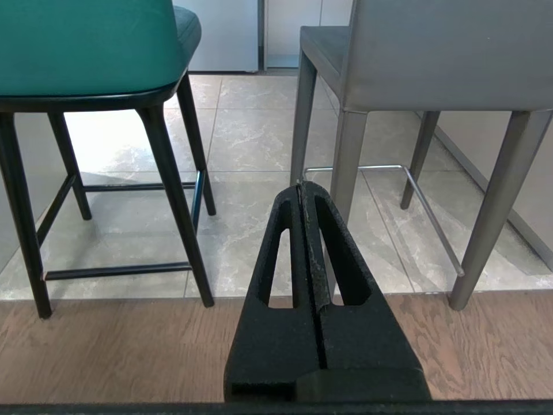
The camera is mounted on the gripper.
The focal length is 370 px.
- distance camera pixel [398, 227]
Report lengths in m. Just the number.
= 1.24
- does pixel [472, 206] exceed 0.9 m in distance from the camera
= yes
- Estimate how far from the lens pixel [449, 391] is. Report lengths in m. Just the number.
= 0.81
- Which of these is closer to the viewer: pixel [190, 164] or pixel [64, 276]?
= pixel [64, 276]
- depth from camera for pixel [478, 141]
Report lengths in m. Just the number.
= 1.35
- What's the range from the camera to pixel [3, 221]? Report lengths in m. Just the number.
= 1.04
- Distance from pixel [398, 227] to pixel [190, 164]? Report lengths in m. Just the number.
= 0.84
